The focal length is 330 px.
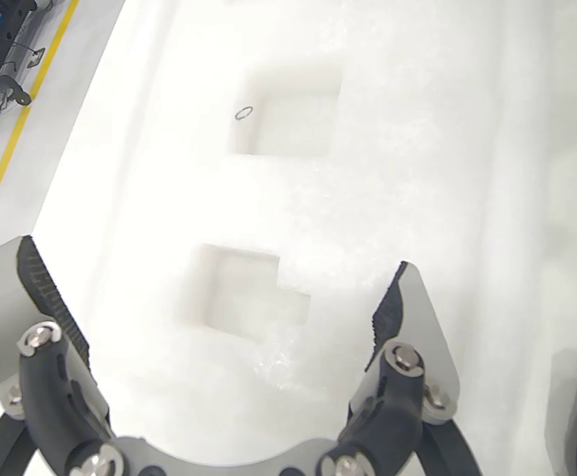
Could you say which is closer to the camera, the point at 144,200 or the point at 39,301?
the point at 39,301

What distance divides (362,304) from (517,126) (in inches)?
5.05

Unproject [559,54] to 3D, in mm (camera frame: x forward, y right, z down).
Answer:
(194, 144, -98)

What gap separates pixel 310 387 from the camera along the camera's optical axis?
0.133 m

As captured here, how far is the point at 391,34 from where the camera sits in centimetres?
19.1

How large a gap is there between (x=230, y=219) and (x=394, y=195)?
7.7 centimetres

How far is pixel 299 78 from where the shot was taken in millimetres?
193

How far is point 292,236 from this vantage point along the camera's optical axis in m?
0.158

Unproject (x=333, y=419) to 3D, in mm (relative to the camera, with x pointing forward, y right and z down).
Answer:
(127, 17, 69)

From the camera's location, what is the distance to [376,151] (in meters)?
0.165

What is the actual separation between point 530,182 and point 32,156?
176.0 cm

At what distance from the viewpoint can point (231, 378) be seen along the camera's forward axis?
141 millimetres

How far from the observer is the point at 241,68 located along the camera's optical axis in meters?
0.204

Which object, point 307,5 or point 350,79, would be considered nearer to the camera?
point 350,79

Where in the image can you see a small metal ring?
(245,113)

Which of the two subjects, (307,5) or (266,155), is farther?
(307,5)

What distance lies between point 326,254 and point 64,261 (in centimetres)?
20.1

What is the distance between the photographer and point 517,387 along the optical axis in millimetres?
147
